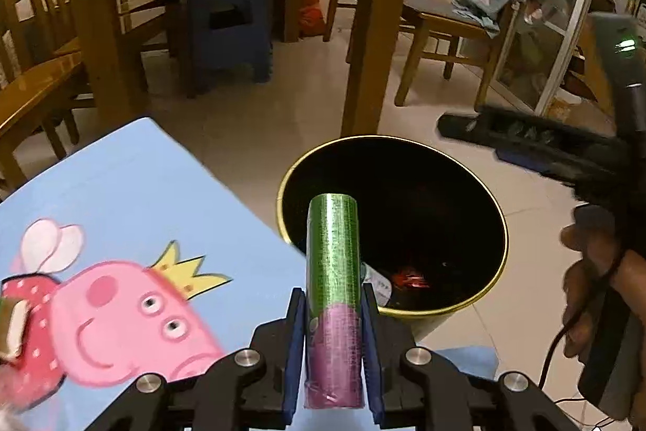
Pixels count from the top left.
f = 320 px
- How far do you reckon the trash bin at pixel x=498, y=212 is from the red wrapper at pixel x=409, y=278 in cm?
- My estimate is 17.1 centimetres.
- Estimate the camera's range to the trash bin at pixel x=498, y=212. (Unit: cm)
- That's 32.8 centimetres.
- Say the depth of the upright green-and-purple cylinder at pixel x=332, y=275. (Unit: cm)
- Maybe 10.8 centimetres.
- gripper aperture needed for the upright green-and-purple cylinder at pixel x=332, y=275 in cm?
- Best guess: 1.8 centimetres.
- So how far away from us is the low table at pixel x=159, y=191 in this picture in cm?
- It's roughly 27.2 centimetres from the lens.
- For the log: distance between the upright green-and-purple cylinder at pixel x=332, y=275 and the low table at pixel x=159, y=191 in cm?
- Roughly 23.4 centimetres.
